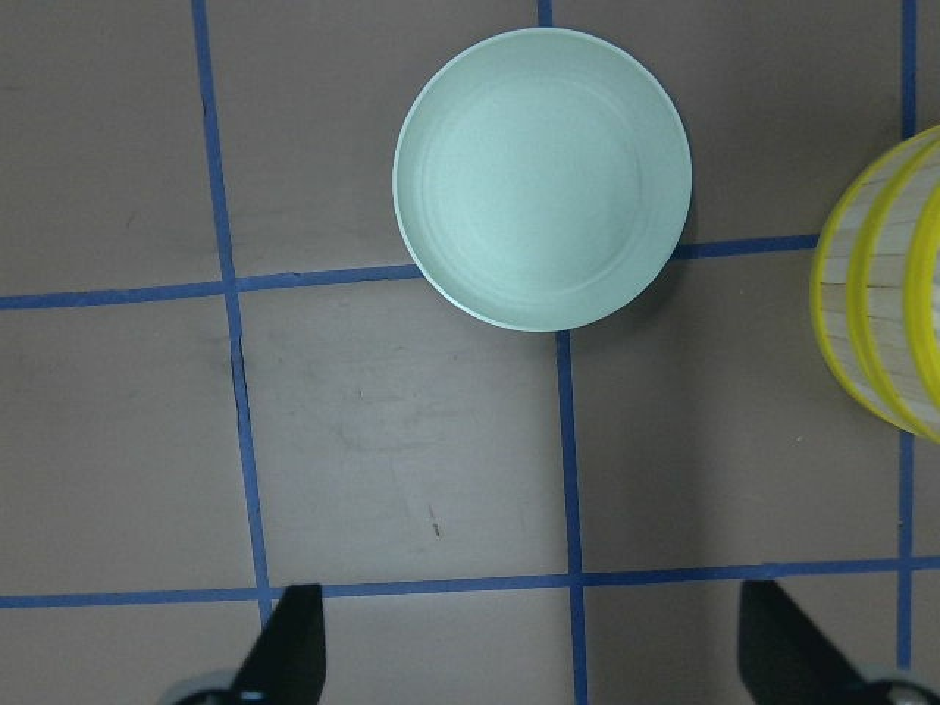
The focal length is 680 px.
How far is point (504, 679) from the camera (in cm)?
52.5
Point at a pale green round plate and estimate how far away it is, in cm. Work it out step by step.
Pixel: (541, 176)
Opposite edges: (392, 180), (691, 180)
Span in pixels = 691 - 392 = 299 px
Real span ≈ 19.8 cm
Distance from the camera = focal length · real span / span in pixels = 680 · 19.8 / 299 = 45.0 cm
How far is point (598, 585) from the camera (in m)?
0.512
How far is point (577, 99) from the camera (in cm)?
46.6
